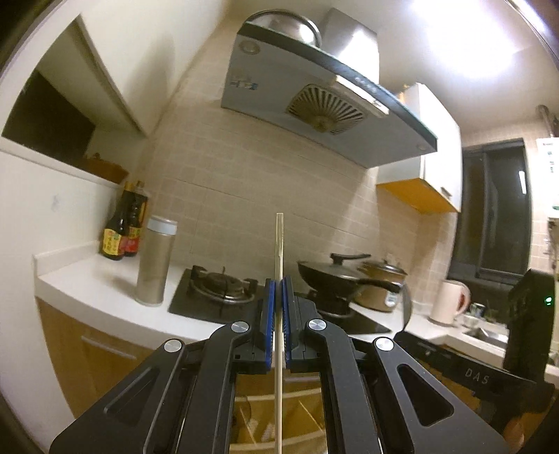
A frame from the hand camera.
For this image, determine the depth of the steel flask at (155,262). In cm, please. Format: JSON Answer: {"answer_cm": 41.1}
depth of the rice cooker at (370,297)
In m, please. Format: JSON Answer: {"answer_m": 0.979}
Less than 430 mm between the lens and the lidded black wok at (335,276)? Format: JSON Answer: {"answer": false}
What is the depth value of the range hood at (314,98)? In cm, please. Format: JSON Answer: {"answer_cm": 73.6}
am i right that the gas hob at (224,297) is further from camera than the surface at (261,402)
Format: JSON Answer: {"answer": true}
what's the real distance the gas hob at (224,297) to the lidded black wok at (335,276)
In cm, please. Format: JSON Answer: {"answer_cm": 37.1}
